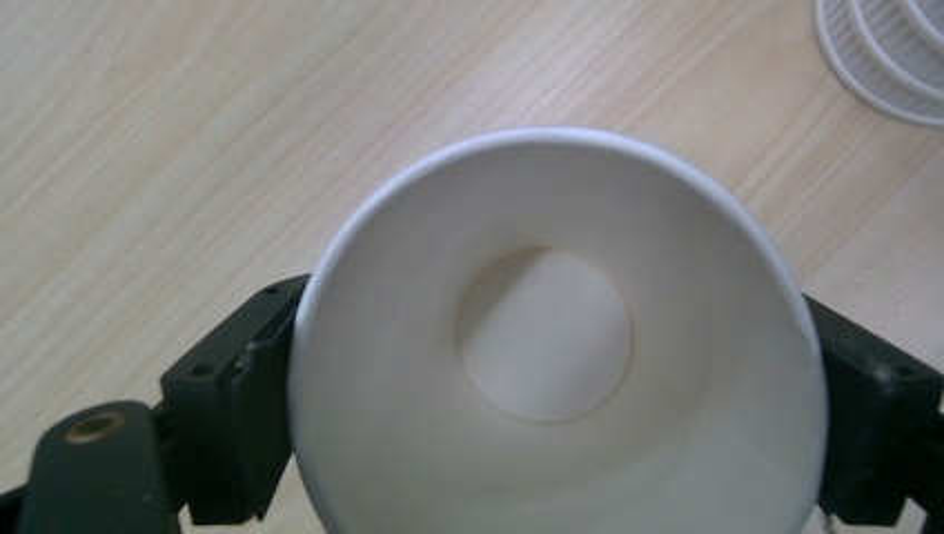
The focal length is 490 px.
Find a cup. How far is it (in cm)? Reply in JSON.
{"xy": [557, 357], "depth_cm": 12.3}
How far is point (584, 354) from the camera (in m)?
0.122
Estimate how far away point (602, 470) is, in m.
0.095
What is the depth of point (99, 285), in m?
0.175
